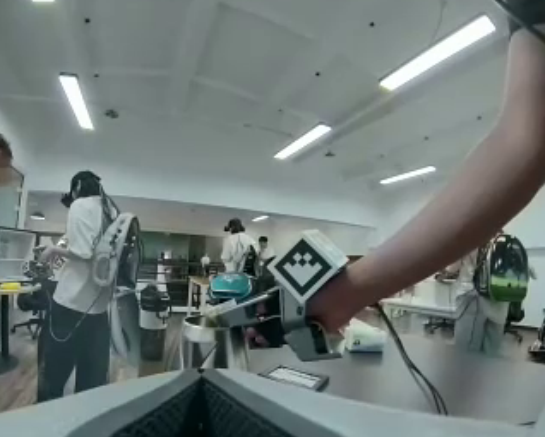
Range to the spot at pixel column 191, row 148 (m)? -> ~4.74 m
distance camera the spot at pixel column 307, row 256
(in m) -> ~0.31 m
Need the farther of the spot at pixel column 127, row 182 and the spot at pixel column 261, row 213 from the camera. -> The spot at pixel column 261, row 213
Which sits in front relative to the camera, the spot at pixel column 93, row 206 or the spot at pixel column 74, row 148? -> The spot at pixel column 93, row 206
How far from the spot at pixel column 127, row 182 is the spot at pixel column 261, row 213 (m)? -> ~2.71 m
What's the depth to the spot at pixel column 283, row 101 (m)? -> ~4.21 m
